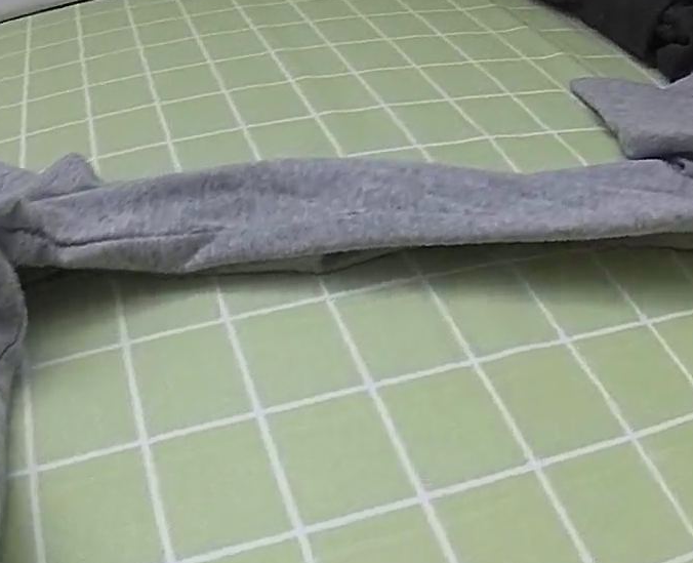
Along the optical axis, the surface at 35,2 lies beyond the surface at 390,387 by 29.6 cm.
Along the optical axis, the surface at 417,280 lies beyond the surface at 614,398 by 4.4 cm.
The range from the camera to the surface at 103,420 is 23.6 cm.
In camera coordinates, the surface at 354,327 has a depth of 27.0 cm.
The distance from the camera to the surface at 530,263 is 30.0 cm.
